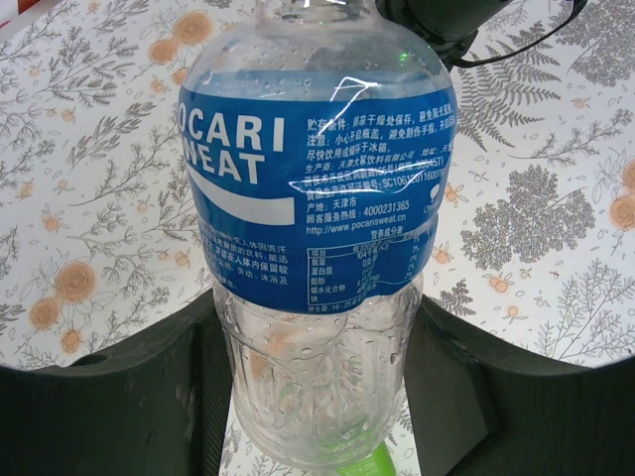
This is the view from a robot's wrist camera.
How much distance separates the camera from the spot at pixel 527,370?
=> roughly 6.4 cm
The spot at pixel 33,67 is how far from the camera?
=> roughly 42.1 cm
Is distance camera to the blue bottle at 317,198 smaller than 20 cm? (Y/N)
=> Y
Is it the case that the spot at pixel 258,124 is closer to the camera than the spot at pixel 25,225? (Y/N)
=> Y
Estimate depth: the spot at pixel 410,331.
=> roughly 12.0 cm
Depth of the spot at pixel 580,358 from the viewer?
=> roughly 34.6 cm
